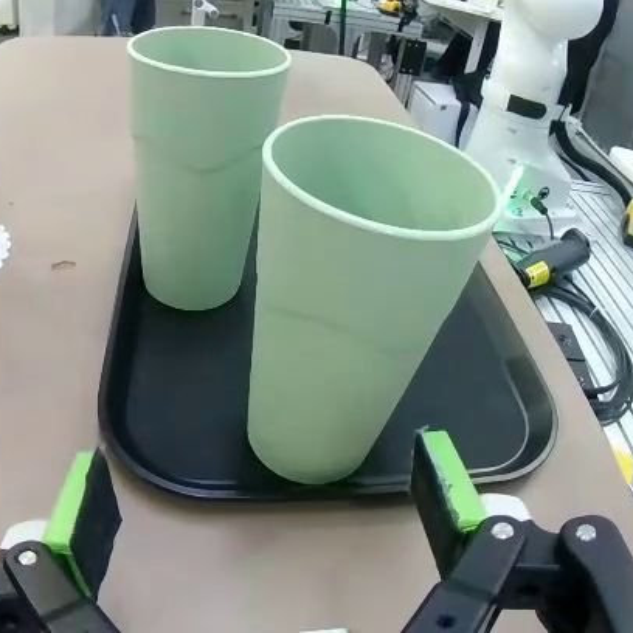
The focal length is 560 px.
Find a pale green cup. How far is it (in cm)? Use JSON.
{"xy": [342, 329], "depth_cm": 18.7}
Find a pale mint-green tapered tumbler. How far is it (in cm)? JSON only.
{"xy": [207, 83], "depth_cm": 24.7}
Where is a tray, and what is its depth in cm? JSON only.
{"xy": [176, 368], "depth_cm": 31.5}
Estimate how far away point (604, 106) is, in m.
3.384
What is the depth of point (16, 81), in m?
0.631
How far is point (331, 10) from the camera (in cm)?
195.0
